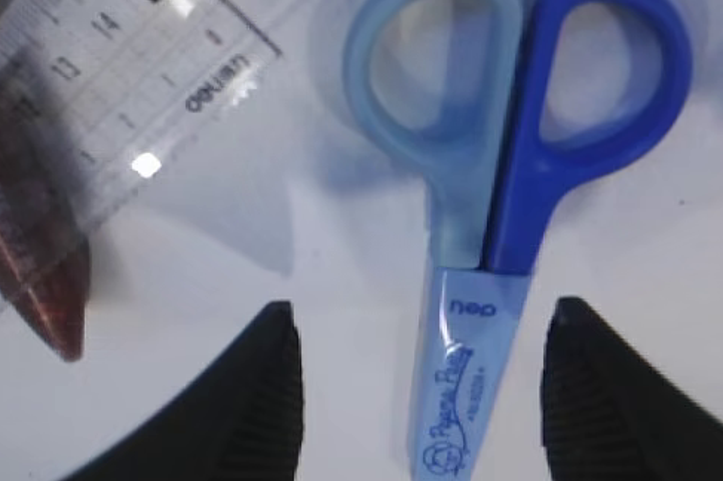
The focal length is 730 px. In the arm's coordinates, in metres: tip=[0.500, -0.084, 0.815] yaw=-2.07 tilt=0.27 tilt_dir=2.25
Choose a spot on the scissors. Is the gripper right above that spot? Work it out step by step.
Scissors: at (501, 198)
Going straight down, the gripper lands at: (424, 261)
Error right in the picture: about 0.012 m
Error up in the picture: about 0.015 m
Picture right, in the arm's axes = (cos(yaw), sin(yaw)) = (cos(-2.07), sin(-2.07)) = (-0.479, -0.878)
Picture up, in the arm's axes = (-sin(yaw), cos(yaw)) = (0.878, -0.479)
Move = error right * picture right + error up * picture up = 0.012 * (-0.479, -0.878) + 0.015 * (0.878, -0.479) = (0.007, -0.018) m
Target = tip + move = (0.500, -0.084) + (0.007, -0.018) = (0.507, -0.102) m
Distance to move = sqrt(0.007^2 + (-0.018)^2) = 0.019 m
Lined up (within 0.02 m)? 0.019 < 0.02, so yes
